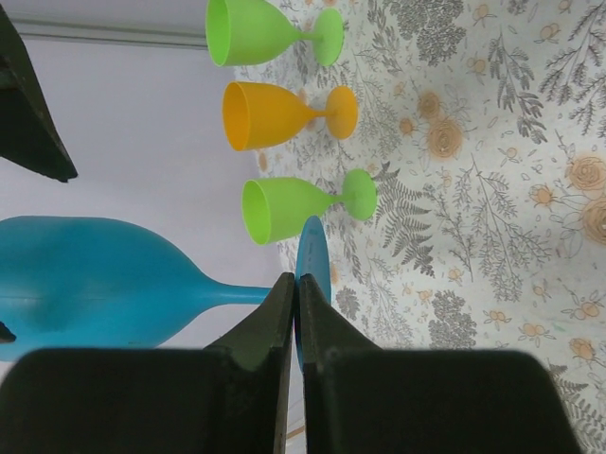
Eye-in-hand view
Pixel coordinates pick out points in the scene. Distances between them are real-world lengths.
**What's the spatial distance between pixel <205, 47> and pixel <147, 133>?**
~24.9 cm.

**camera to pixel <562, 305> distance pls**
~32.8 cm.

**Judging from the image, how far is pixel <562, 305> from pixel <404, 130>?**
~24.8 cm.

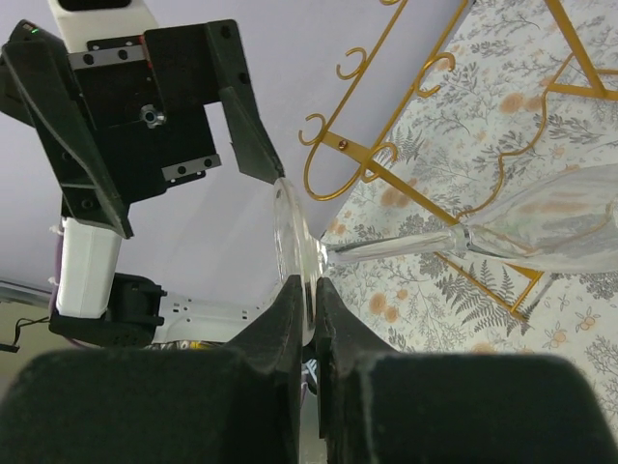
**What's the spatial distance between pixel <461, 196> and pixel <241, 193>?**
~45.8 cm.

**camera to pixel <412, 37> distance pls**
~82.5 cm.

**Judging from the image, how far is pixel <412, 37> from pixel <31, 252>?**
~90.8 cm.

